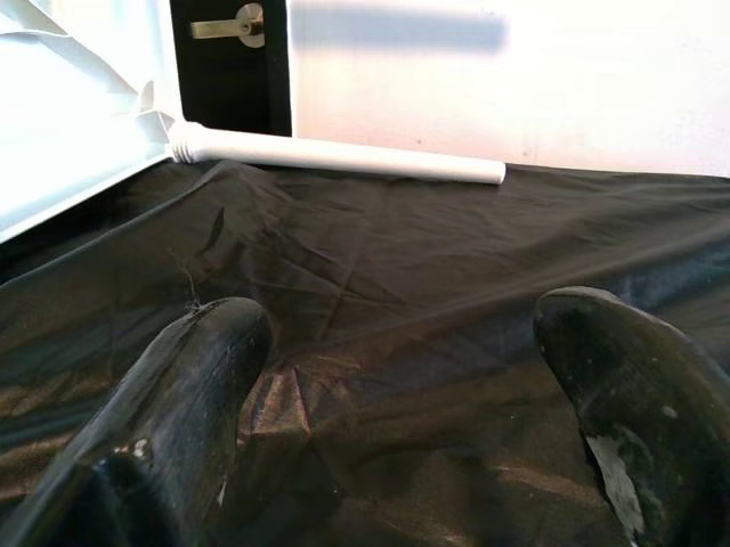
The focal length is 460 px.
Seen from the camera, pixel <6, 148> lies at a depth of 320 mm.
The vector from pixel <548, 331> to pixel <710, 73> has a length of 665 mm.
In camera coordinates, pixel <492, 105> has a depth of 620 mm.
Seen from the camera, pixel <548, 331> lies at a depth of 94 mm.
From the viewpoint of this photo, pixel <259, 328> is 92 mm away.
